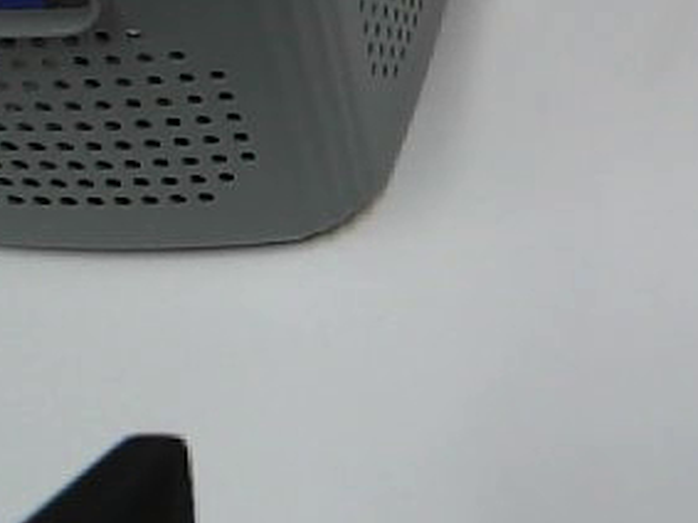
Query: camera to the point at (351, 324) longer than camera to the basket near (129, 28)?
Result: Yes.
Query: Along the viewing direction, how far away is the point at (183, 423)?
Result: About 43.1 centimetres from the camera.
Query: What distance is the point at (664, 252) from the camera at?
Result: It's roughly 44.1 centimetres from the lens.
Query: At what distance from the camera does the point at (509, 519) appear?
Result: I'd estimate 38.7 centimetres.
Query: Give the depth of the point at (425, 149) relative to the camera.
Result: Its depth is about 49.3 centimetres.
